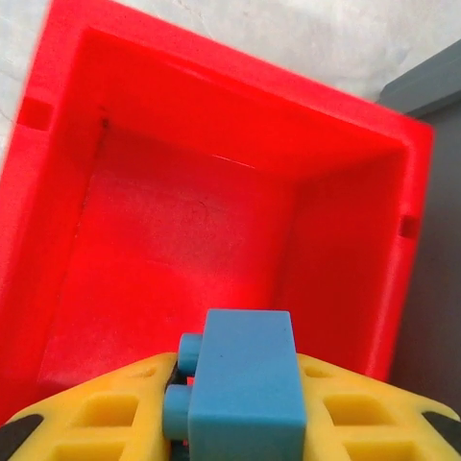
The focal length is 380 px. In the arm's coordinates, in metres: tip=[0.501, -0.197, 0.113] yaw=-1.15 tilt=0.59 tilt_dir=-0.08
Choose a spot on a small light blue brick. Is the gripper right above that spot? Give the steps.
Small light blue brick: at (247, 413)
Going straight down, the gripper lands at: (173, 318)
Offset right in the picture ≈ -0.008 m (as if seen from straight overhead; perspective puts the point's pixel right of the landing spot)
Offset up in the picture ≈ 0.005 m (as if seen from straight overhead; perspective puts the point's pixel below the landing spot)
Picture right, in the arm's axes = (cos(yaw), sin(yaw)) = (cos(-1.15), sin(-1.15)) = (0.408, -0.913)
Picture up, in the arm's axes = (-sin(yaw), cos(yaw)) = (0.913, 0.408)
Move = offset right × picture right + offset up × picture up = -0.008 × (0.408, -0.913) + 0.005 × (0.913, 0.408) = (0.001, 0.009) m
Target = tip + move = (0.501, -0.197) + (0.001, 0.009) = (0.502, -0.188) m
Length of the move = √(0.001² + 0.009²) = 0.009 m
Lined up (within 0.02 m)? 0.009 < 0.02, so yes
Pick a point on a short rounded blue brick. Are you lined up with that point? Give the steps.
Short rounded blue brick: at (177, 402)
Going straight down, the gripper lands at: (173, 318)
Offset right in the picture ≈ -0.018 m
Offset up in the picture ≈ 0.005 m (as if seen from straight overhead; perspective puts the point's pixel below the landing spot)
Picture right, in the arm's axes = (cos(yaw), sin(yaw)) = (cos(-1.15), sin(-1.15)) = (0.408, -0.913)
Picture up, in the arm's axes = (-sin(yaw), cos(yaw)) = (0.913, 0.408)
Move = offset right × picture right + offset up × picture up = -0.018 × (0.408, -0.913) + 0.005 × (0.913, 0.408) = (-0.003, 0.018) m
Target = tip + move = (0.501, -0.197) + (-0.003, 0.018) = (0.498, -0.179) m
Length of the move = √((-0.003)² + 0.018²) = 0.018 m
Lined up (within 0.02 m)? 0.018 < 0.02, so yes
